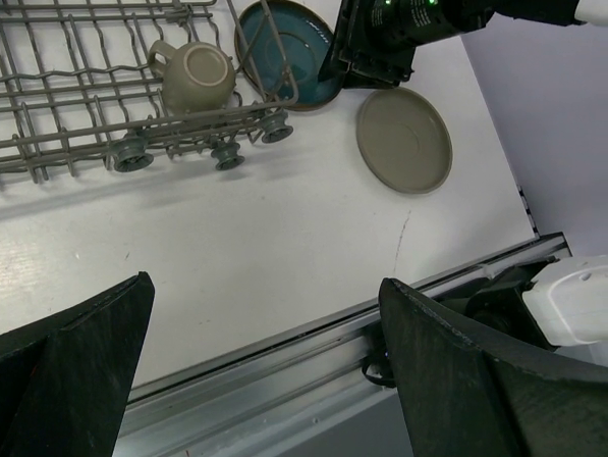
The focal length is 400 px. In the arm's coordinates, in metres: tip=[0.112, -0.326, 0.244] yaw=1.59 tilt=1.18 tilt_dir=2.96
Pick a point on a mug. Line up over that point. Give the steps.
Mug: at (197, 71)
Spot straight below the gripper: (162, 315)
Gap right in the image ≈ 0.002 m
Gap up in the image ≈ 0.206 m
Image right, in the arm's axes = (cos(yaw), sin(yaw)) = (cos(1.59), sin(1.59)) = (-0.019, 1.000)
Image up, in the arm's axes = (-sin(yaw), cos(yaw)) = (-1.000, -0.019)
Move = gap right × image right + gap up × image up = 0.002 × (-0.019, 1.000) + 0.206 × (-1.000, -0.019) = (-0.206, -0.002) m
Target = tip + move = (0.112, -0.326) + (-0.206, -0.002) = (-0.094, -0.328) m
Distance to move = √((-0.206)² + (-0.002)²) = 0.206 m
Lined up before moving (within 0.02 m)? 0.206 ≥ 0.02, so no
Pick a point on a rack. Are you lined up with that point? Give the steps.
Rack: at (59, 89)
Spot straight below the gripper: (162, 315)
Gap right in the image ≈ -0.107 m
Gap up in the image ≈ 0.195 m
Image right, in the arm's axes = (cos(yaw), sin(yaw)) = (cos(1.59), sin(1.59)) = (-0.019, 1.000)
Image up, in the arm's axes = (-sin(yaw), cos(yaw)) = (-1.000, -0.019)
Move = gap right × image right + gap up × image up = -0.107 × (-0.019, 1.000) + 0.195 × (-1.000, -0.019) = (-0.193, -0.111) m
Target = tip + move = (0.112, -0.326) + (-0.193, -0.111) = (-0.081, -0.437) m
Distance to move = √((-0.193)² + (-0.111)²) = 0.223 m
Lined up (within 0.02 m)? 0.223 ≥ 0.02, so no
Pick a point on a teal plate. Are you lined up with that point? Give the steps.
Teal plate: at (306, 36)
Spot straight below the gripper: (162, 315)
Gap right in the image ≈ 0.138 m
Gap up in the image ≈ 0.334 m
Image right, in the arm's axes = (cos(yaw), sin(yaw)) = (cos(1.59), sin(1.59)) = (-0.019, 1.000)
Image up, in the arm's axes = (-sin(yaw), cos(yaw)) = (-1.000, -0.019)
Move = gap right × image right + gap up × image up = 0.138 × (-0.019, 1.000) + 0.334 × (-1.000, -0.019) = (-0.337, 0.132) m
Target = tip + move = (0.112, -0.326) + (-0.337, 0.132) = (-0.225, -0.194) m
Distance to move = √((-0.337)² + 0.132²) = 0.362 m
Lined up (within 0.02 m)? 0.362 ≥ 0.02, so no
